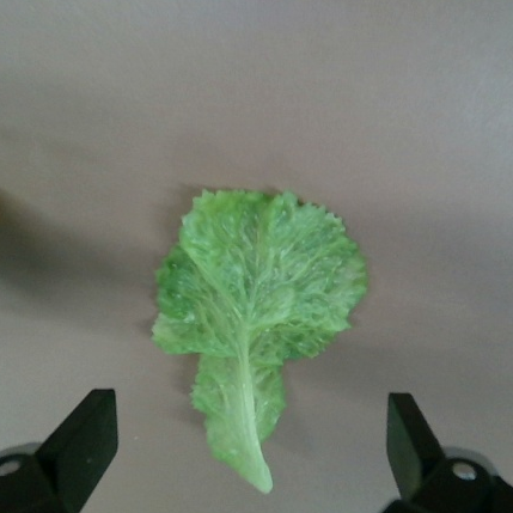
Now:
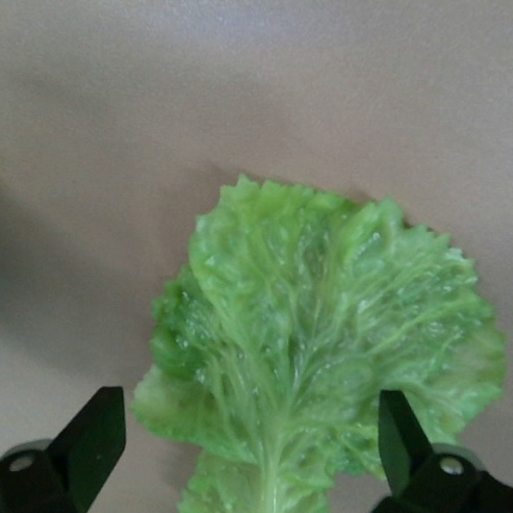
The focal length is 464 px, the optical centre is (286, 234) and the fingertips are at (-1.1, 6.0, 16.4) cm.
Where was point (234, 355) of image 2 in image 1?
[211, 297]
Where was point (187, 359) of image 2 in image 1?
[181, 305]
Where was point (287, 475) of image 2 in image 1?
[254, 360]
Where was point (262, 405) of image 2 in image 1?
[233, 322]
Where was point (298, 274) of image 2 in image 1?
[243, 241]
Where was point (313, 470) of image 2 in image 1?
[269, 355]
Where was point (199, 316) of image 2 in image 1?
[185, 277]
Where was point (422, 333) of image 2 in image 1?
[319, 264]
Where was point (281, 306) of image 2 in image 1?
[236, 261]
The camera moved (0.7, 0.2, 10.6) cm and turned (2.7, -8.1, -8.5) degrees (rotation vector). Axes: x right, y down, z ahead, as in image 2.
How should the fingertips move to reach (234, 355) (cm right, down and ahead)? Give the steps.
Match in image 1: (211, 297)
Lens distortion: small
With the camera's turn undone = (211, 297) rotated by (-2.7, 8.1, 8.5) degrees = (267, 311)
Parallax in y = 311 − 355 = -44 px
Pixels from centre = 311 − 234 = 77 px
Depth = (focal length × move down − pixels from centre × move ahead) / parallax = (464 × 0.2 − 77 × 10.6) / (-44) = (92.8 − 816.2) / (-44) = -723.4 / (-44) = 16.4 cm
Right of the camera = (x − centre x) × depth / focal length = (234 − 286) × 16.4 / 464 = -1.8 cm
Down from the camera = (y − centre y) × depth / focal length = (355 − 234) × 16.4 / 464 = 4.3 cm
Offset = (right, down, depth) − fingertips = (-1.8, 4.3, 16.4) − (-1.1, 6.0, 16.4) = (-0.7, -1.7, 0.0) cm
Would the fingertips close on that exact spot? maybe
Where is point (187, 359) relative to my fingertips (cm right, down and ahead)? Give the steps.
Match in image 1: (181, 305)
Lens distortion: small
With the camera's turn undone = (181, 305) rotated by (-2.7, 8.1, 8.5) degrees = (237, 314)
Parallax in x = 237 − 187 = 50 px
Pixels from centre = 237 − 286 = -49 px
Depth = (focal length × move right − pixels from centre × move ahead) / parallax = (464 × 0.7 − (-49) × 10.6) / 50 = (324.8 − (-519.4)) / 50 = 844.2 / 50 = 16.9 cm
Right of the camera = (x − centre x) × depth / focal length = (187 − 286) × 16.9 / 464 = -3.6 cm
Down from the camera = (y − centre y) × depth / focal length = (359 − 234) × 16.9 / 464 = 4.6 cm
Offset = (right, down, depth) − fingertips = (-3.6, 4.6, 16.9) − (-1.1, 6.0, 16.4) = (-2.5, -1.4, 0.5) cm
Would the fingertips close on that exact spot? maybe
